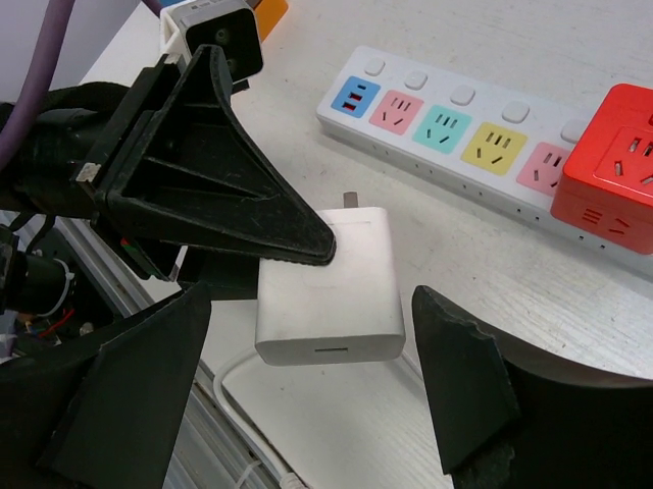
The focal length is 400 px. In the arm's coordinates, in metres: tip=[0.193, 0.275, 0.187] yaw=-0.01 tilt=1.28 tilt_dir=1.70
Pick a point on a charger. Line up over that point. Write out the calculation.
Charger: pixel (334, 313)
Going straight down, the gripper lands at: (309, 295)
Offset right in the image ~ 0.010 m
Offset up in the image ~ -0.008 m
Image right, in the arm's axes = (cos(yaw), sin(yaw)) = (cos(-0.01), sin(-0.01)) = (1.000, -0.010)
Image up, in the arm's axes = (-sin(yaw), cos(yaw)) = (0.010, 1.000)
Move = offset right * image right + offset up * image up = 0.010 * (1.000, -0.010) + (-0.008) * (0.010, 1.000) = (0.010, -0.008) m
Target = tip + move = (0.193, 0.275) + (0.010, -0.008) = (0.203, 0.267) m
Length of the move = sqrt(0.010**2 + (-0.008)**2) = 0.013 m
Lined up to begin with (within 0.02 m)? 0.013 < 0.02, so yes
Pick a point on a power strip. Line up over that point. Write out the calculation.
Power strip: pixel (493, 143)
Going straight down, the gripper lands at: (309, 295)
Offset right in the image ~ 0.077 m
Offset up in the image ~ 0.136 m
Image right, in the arm's axes = (cos(yaw), sin(yaw)) = (cos(-0.01), sin(-0.01)) = (1.000, -0.010)
Image up, in the arm's axes = (-sin(yaw), cos(yaw)) = (0.010, 1.000)
Move = offset right * image right + offset up * image up = 0.077 * (1.000, -0.010) + 0.136 * (0.010, 1.000) = (0.078, 0.135) m
Target = tip + move = (0.193, 0.275) + (0.078, 0.135) = (0.271, 0.410) m
Length of the move = sqrt(0.078**2 + 0.135**2) = 0.156 m
Lined up to begin with (within 0.02 m)? 0.156 >= 0.02, so no
